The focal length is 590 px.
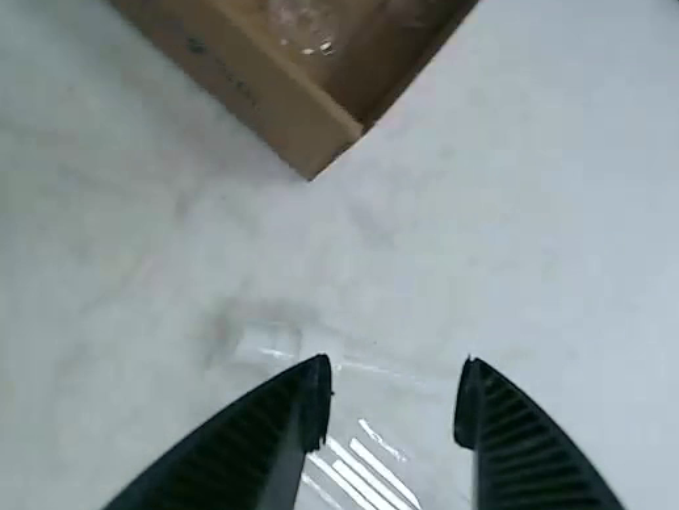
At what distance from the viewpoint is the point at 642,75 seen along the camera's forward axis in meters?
0.357

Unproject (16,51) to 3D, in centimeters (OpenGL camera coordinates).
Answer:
(-11.4, 7.2, -21.8)

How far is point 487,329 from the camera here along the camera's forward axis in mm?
279

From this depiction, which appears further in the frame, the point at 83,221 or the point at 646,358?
the point at 646,358

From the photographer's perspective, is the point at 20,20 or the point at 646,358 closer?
the point at 20,20

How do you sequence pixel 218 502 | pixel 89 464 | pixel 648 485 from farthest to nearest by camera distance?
pixel 648 485 > pixel 89 464 > pixel 218 502

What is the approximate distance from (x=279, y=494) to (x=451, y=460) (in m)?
0.177

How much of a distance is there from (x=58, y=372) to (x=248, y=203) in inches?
3.65

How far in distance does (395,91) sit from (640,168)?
17.7 centimetres

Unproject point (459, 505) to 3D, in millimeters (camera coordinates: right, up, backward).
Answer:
(53, -111, -257)

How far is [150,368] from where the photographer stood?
0.705 feet

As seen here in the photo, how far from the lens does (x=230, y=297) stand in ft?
0.760

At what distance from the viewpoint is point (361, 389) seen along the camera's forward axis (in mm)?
247

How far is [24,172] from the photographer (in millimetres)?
210

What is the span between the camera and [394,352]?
256 mm

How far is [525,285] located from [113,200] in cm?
19.3

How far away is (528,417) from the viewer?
106mm
